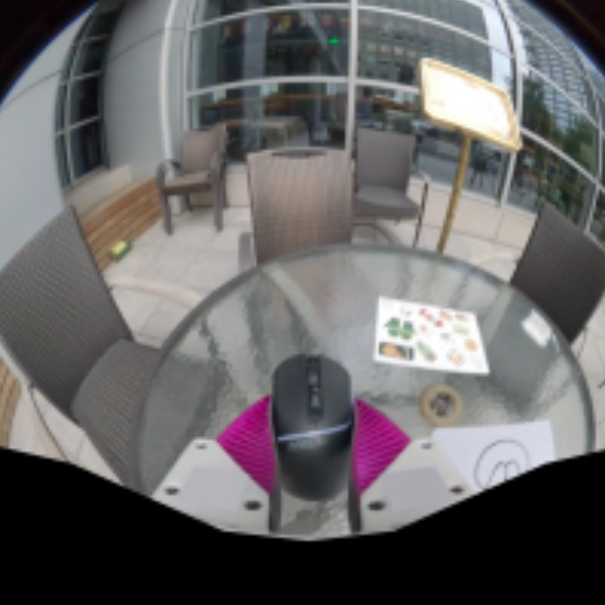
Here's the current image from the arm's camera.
distance camera to the point at (102,221)	184 centimeters.
depth of the point at (200,111)	229 centimeters.
nearer item, the point at (90,239) vs the point at (447,374)	The point at (447,374).
closer one (the point at (221,239), the point at (389,252))	The point at (389,252).
